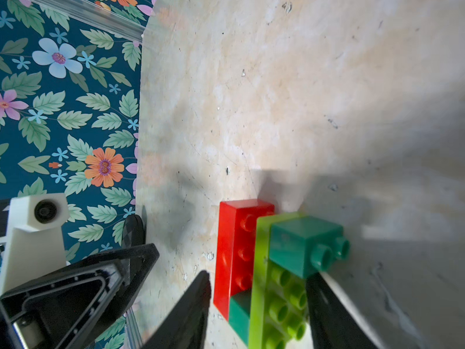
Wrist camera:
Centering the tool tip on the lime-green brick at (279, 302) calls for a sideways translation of 1.2 centimeters to the right.
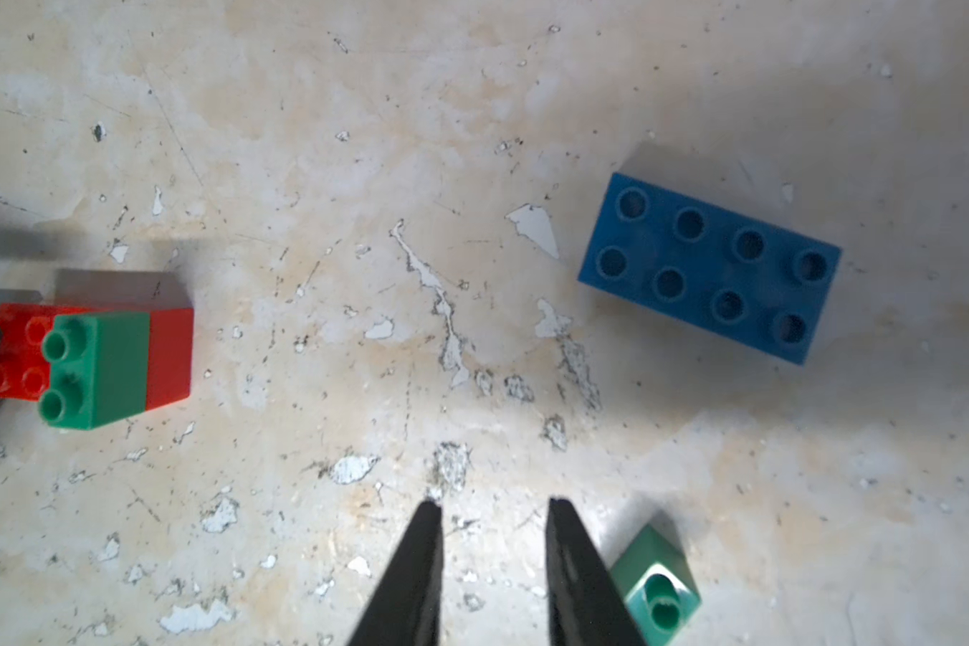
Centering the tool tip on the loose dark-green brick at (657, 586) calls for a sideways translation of 4.8 centimeters to the right.
